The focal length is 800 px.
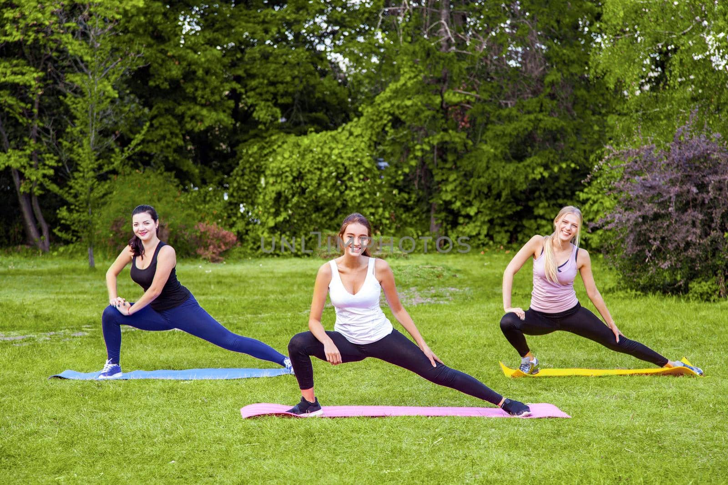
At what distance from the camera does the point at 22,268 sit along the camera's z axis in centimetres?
1672

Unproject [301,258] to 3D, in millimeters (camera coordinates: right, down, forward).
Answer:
(-1512, 388, 19547)

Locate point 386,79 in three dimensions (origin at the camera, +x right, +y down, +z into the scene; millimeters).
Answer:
(592, -4373, 21562)

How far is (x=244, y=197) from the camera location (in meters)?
20.9

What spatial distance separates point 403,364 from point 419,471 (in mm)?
1105

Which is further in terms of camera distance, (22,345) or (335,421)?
(22,345)

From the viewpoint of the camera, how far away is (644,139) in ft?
41.3

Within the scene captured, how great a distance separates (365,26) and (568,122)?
739 cm

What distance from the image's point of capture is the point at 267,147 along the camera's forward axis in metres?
21.2

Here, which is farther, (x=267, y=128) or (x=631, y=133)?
(x=267, y=128)

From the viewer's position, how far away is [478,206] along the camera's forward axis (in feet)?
68.2

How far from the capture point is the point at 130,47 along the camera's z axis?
20.5m

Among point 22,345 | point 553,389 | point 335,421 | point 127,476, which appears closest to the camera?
point 127,476

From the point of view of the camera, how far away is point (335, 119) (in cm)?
2425

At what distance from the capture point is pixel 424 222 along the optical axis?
21797mm

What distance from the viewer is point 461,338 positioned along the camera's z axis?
881 centimetres

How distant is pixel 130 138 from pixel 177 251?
4.92 meters

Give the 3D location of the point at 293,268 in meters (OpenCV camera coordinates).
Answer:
(-1.49, 0.55, 17.02)

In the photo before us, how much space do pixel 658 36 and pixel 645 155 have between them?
7.39ft

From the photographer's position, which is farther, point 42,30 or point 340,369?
point 42,30

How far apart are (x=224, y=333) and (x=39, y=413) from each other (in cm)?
173

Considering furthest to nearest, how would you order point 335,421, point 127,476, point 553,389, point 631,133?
point 631,133 → point 553,389 → point 335,421 → point 127,476

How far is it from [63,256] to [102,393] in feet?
47.8
